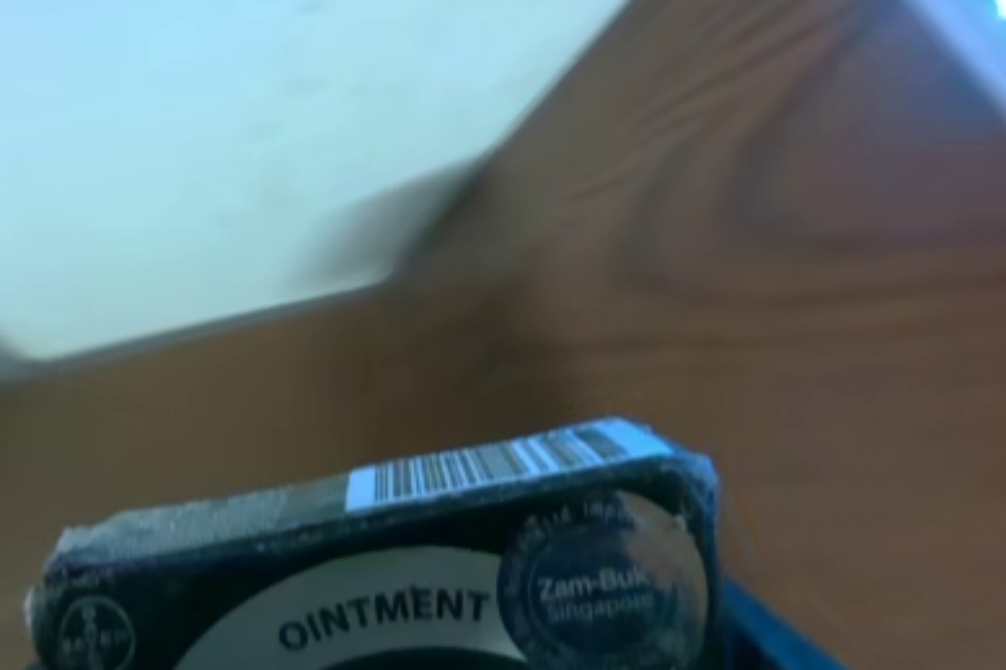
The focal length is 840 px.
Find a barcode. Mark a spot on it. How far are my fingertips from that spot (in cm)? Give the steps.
Where the fingertips would meet: at (384, 666), depth ≈ 9.5 cm
Barcode: at (609, 441), depth ≈ 7.5 cm
Ahead = object depth - fingertip depth = 7.5 - 9.5 = -2.0 cm
Right of the fingertips ≈ 2.0 cm
Down from the fingertips ≈ -2.7 cm
Straight-line distance = √(ahead² + right² + down²) = √((-2.0)² + 2.0² + (-2.7)²) = 3.9 cm
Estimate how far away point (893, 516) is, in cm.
28.2
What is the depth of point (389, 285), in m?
0.81
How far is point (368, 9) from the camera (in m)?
0.30
